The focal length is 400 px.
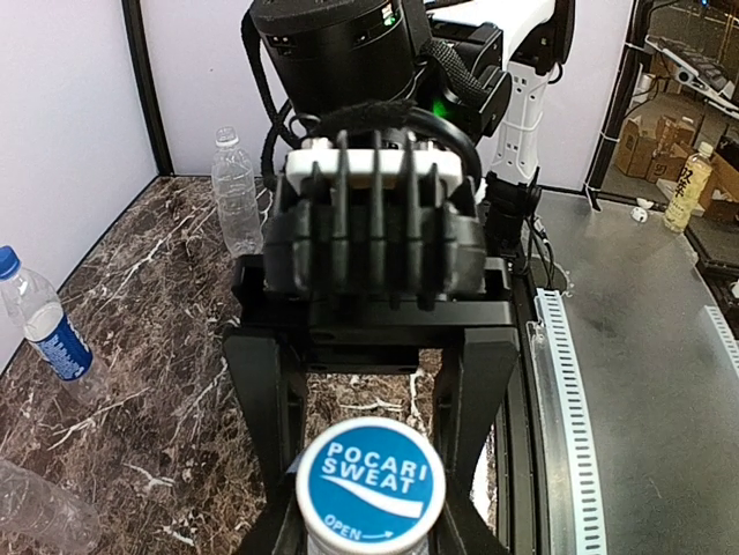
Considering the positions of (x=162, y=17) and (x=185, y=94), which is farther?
(x=185, y=94)

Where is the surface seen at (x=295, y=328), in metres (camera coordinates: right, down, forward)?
(-0.022, 0.017, 0.133)

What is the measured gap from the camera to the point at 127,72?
67.9cm

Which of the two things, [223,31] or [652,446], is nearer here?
[652,446]

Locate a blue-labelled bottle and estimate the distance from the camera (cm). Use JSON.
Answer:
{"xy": [46, 324], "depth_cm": 31.6}

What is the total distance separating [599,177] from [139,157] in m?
1.04

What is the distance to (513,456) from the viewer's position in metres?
0.39

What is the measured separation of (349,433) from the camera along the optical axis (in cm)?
8.0

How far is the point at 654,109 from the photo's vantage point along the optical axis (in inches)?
106.22

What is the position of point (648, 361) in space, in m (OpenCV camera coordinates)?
(0.423, 0.121, 0.466)

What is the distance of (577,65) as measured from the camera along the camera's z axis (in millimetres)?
611

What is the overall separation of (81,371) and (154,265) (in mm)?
271

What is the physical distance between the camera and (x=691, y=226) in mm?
716

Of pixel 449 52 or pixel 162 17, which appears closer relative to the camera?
pixel 449 52

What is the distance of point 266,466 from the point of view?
0.13 m

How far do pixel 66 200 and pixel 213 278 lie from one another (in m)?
0.34

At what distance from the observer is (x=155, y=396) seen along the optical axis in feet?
1.43

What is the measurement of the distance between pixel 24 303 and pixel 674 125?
12.533ft
